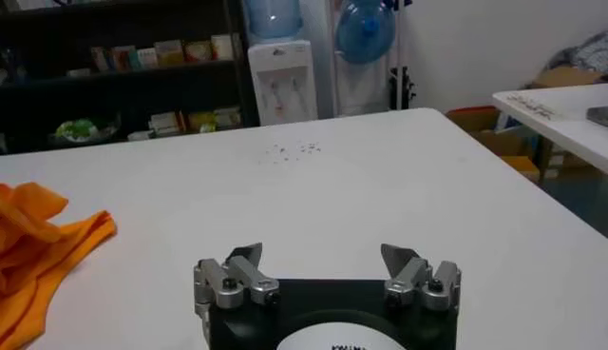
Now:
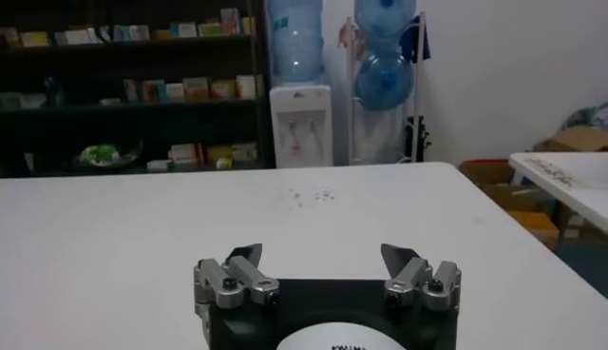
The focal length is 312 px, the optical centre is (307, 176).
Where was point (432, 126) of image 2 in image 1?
[417, 77]
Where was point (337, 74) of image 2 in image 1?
[317, 27]
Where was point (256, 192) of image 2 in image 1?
[242, 150]
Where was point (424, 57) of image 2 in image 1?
[405, 3]
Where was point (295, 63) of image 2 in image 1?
[272, 17]
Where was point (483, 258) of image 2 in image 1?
[466, 193]
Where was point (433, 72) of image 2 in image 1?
[415, 20]
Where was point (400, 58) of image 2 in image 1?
[381, 5]
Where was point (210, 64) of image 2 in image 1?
[181, 24]
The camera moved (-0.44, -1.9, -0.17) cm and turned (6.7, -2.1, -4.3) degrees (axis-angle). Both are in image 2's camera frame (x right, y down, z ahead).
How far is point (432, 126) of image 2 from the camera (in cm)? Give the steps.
Same point in image 1: (417, 77)
Lens distortion: small
Without the rotation = (417, 77) rotated by (-6.7, 2.1, 4.3) degrees = (432, 124)
Disparity in y = 124 − 126 = -2 px, too small to triangulate
Depth ≈ 190.3 cm
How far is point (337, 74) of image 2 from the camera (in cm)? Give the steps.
Same point in image 1: (317, 27)
Lens distortion: small
Without the rotation = (317, 27) rotated by (-6.7, 2.1, 4.3) degrees = (337, 71)
Disparity in y = 71 − 74 = -3 px, too small to triangulate
Depth ≈ 180.6 cm
